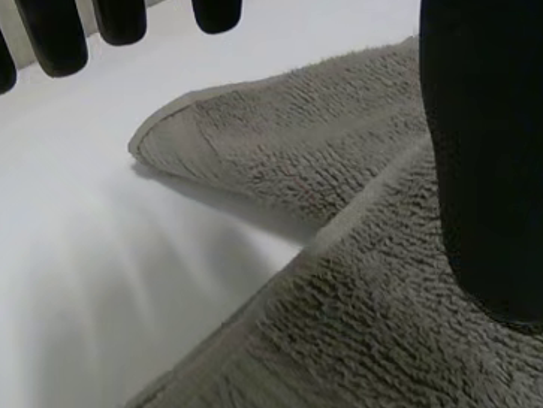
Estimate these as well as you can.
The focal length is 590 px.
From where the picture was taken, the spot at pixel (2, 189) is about 34.5 centimeters away.
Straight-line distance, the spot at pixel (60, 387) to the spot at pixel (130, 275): 5.3 centimeters.
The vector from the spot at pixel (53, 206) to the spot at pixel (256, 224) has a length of 13.0 centimeters.
